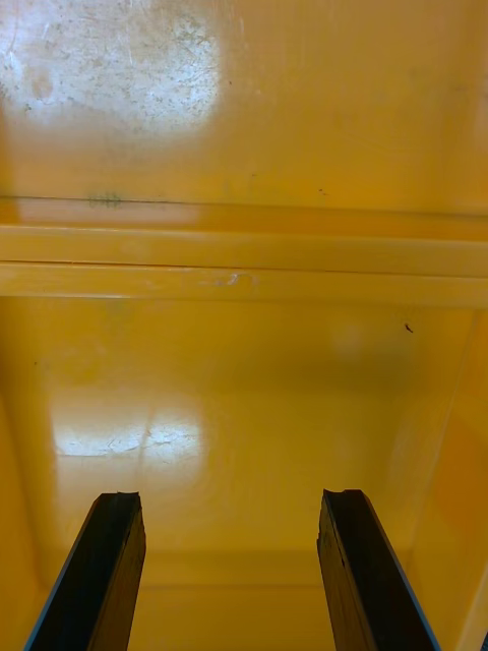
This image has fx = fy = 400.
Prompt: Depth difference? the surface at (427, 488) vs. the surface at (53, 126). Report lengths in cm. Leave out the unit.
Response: 9.1

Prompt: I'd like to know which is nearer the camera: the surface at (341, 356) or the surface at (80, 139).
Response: surface at (80, 139)

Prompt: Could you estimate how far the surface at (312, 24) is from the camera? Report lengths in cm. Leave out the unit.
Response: 19.2

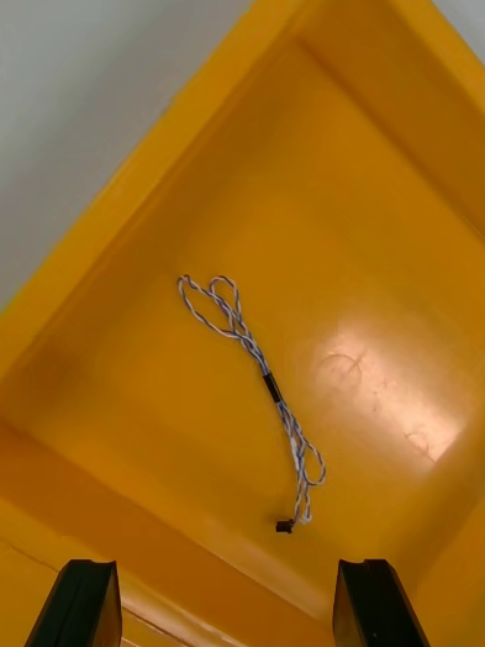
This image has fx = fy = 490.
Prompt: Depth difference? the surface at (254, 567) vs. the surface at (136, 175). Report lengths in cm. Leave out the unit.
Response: 10.3

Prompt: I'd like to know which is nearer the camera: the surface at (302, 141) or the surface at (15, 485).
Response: surface at (15, 485)

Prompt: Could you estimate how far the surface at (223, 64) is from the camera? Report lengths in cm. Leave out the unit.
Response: 20.5

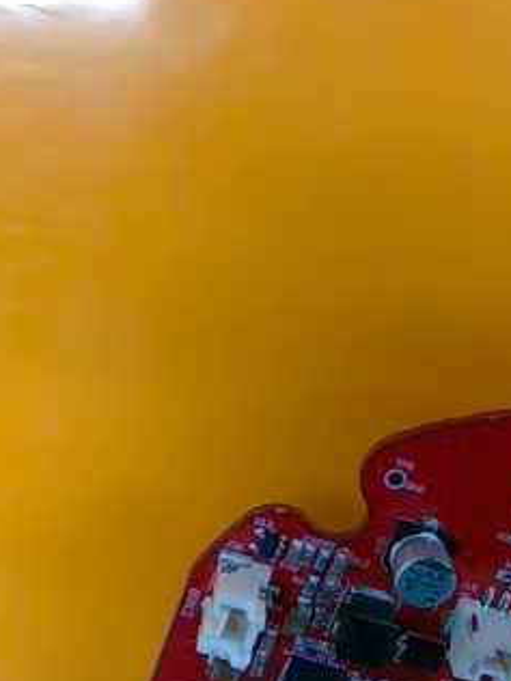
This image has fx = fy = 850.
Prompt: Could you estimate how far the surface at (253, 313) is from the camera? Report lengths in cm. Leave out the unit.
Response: 10.2

